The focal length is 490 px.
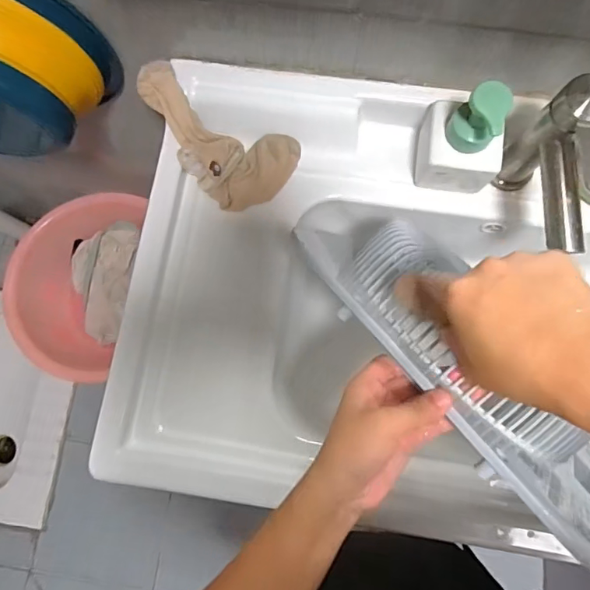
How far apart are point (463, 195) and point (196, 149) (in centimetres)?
31.1

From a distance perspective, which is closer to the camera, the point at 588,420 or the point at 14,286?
the point at 588,420

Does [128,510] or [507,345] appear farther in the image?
[128,510]

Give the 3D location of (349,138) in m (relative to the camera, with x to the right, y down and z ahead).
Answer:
(0.065, -0.185, 0.559)

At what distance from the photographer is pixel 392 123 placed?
0.55 m

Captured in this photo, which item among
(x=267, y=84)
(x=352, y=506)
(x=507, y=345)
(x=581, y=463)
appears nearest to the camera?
(x=507, y=345)

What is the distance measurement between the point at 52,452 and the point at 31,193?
0.69 metres

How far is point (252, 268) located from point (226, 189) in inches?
3.82

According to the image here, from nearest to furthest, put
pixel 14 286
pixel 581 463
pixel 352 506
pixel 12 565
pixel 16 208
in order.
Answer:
1. pixel 352 506
2. pixel 581 463
3. pixel 14 286
4. pixel 12 565
5. pixel 16 208

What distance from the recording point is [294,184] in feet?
1.85

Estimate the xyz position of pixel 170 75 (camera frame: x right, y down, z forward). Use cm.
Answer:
(-13.6, -24.1, 51.1)

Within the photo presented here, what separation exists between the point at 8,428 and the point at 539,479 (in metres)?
1.46

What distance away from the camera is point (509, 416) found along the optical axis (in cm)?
37.9

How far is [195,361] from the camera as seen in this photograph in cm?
53.6

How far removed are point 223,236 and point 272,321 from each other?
114mm

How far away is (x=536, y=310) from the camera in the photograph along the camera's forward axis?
0.25 m

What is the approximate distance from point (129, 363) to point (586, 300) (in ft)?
1.38

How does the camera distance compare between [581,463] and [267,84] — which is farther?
[267,84]

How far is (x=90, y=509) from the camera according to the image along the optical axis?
1.27 metres

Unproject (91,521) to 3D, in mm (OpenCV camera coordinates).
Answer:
(-516, 570, 1277)

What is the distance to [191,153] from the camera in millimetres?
542

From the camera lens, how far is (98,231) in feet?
3.40

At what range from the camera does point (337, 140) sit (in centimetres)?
56.2
